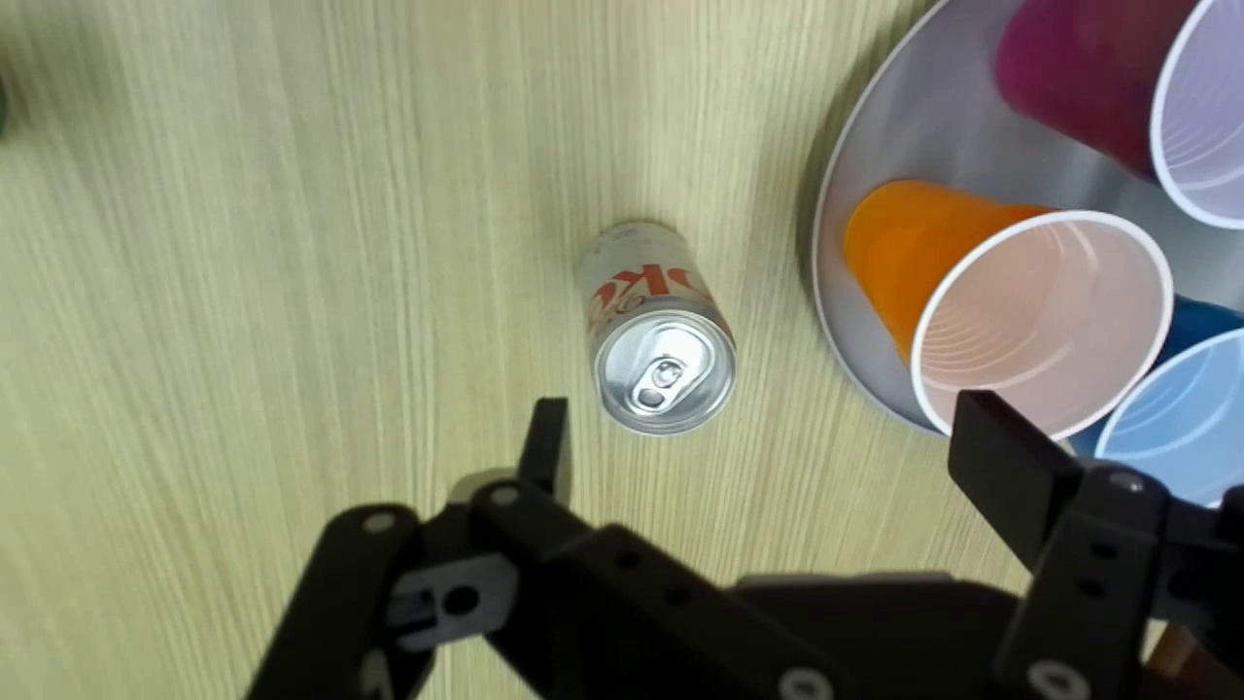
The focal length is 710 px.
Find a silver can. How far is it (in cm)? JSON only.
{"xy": [658, 332], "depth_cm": 25.8}
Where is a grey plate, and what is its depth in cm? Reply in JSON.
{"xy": [935, 129], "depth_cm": 33.2}
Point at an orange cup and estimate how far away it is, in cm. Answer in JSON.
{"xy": [921, 222], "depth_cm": 28.5}
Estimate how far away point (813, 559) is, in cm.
45.8
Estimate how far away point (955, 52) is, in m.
0.314
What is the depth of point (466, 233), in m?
0.344
